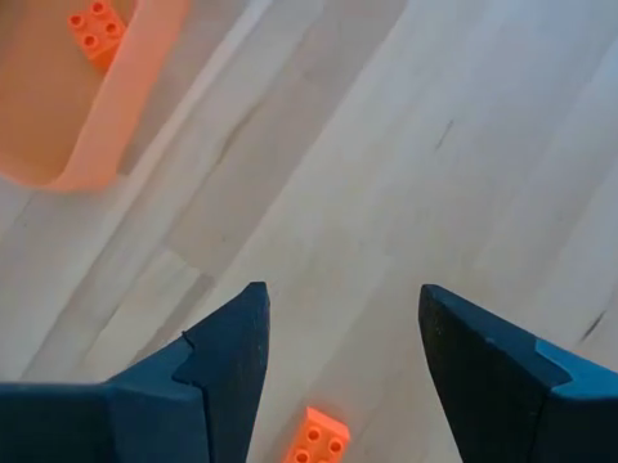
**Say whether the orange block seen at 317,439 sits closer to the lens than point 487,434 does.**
nope

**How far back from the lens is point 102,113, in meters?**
0.238 m

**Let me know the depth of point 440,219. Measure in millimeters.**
298 mm

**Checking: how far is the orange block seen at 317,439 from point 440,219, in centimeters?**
17.1 cm

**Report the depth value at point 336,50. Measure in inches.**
11.9 in

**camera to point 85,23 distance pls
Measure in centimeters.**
27.4 cm

